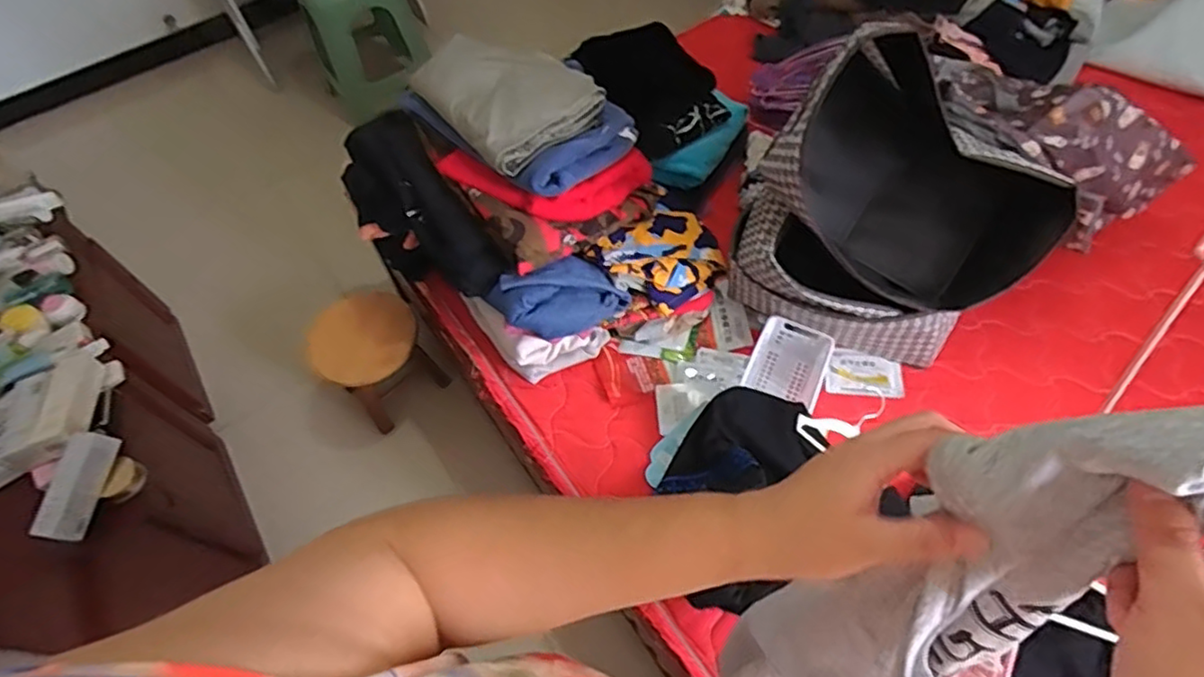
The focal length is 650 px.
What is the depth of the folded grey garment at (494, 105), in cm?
119.0
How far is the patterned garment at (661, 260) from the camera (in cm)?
124.6
